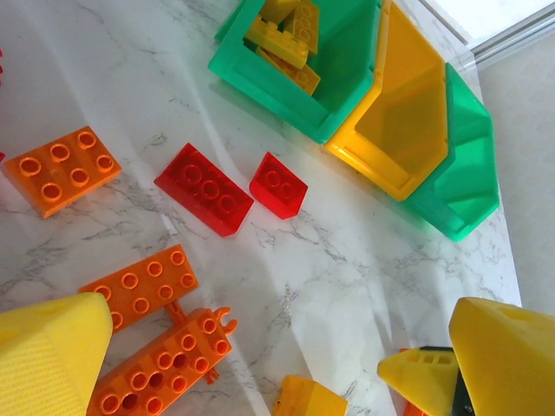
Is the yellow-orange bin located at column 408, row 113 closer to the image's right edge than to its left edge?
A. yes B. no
A.
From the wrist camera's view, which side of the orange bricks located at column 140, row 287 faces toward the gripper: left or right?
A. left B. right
B.
